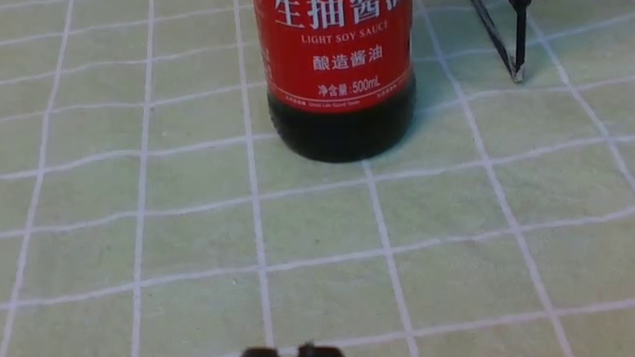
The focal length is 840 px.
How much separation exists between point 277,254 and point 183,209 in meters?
0.049

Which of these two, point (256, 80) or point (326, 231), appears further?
point (256, 80)

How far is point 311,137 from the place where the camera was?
35.0 cm

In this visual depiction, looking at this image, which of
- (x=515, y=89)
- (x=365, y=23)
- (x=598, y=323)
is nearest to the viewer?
(x=598, y=323)

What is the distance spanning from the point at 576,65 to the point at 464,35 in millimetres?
57

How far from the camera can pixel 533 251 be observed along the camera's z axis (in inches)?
12.29

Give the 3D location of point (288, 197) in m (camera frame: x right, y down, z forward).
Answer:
(-0.012, 0.008, 0.347)

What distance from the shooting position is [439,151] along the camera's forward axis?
0.360 m

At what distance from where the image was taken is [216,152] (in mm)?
373

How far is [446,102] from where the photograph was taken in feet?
1.257

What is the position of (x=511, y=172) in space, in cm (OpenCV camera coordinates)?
(7.9, -0.2, 34.6)

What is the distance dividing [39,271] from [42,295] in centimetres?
1.3

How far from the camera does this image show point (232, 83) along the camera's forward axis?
0.412m

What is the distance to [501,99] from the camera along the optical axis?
1.252ft

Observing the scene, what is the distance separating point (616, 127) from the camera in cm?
35.9

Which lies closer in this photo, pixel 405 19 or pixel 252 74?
pixel 405 19

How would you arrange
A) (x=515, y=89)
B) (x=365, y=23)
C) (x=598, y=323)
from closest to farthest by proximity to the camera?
1. (x=598, y=323)
2. (x=365, y=23)
3. (x=515, y=89)

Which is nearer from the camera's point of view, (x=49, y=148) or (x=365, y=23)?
(x=365, y=23)

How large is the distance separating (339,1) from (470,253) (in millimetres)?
104

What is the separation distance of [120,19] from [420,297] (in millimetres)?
258

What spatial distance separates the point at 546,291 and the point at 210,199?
0.455ft

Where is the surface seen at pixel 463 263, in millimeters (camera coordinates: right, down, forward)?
(54, 31, 311)

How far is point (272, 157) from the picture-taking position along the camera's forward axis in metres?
0.367
